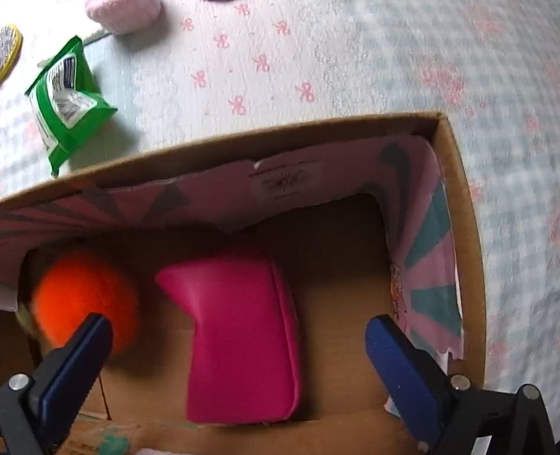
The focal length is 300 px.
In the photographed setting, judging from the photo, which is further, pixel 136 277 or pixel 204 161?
pixel 136 277

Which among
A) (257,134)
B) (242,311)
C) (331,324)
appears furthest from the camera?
(331,324)

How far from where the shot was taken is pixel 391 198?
0.474 feet

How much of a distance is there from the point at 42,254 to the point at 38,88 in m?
0.137

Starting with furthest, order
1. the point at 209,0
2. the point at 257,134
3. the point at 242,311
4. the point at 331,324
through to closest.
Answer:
the point at 209,0 > the point at 331,324 > the point at 242,311 > the point at 257,134

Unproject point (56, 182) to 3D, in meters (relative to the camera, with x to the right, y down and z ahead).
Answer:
(-0.085, -0.018, 0.091)

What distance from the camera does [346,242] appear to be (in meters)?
0.168

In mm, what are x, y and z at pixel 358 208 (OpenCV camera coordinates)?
(45, -11, 168)

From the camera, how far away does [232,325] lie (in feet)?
0.445

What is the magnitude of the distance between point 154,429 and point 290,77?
0.832 feet

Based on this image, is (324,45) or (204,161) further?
(324,45)

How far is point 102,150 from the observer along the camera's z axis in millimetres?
195

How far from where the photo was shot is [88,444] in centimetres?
12.6

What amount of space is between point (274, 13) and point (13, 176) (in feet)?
0.917

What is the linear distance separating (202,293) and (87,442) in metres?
0.140

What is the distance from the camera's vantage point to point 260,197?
0.131 m

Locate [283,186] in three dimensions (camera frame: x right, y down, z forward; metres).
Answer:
(0.002, -0.017, 0.123)

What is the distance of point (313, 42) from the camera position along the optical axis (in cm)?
18.5

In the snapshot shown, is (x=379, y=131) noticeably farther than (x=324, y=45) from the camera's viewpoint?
No

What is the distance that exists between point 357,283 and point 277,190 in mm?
78

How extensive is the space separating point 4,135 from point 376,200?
1.158 feet

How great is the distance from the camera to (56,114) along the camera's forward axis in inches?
6.33

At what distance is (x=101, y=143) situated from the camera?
0.195 metres
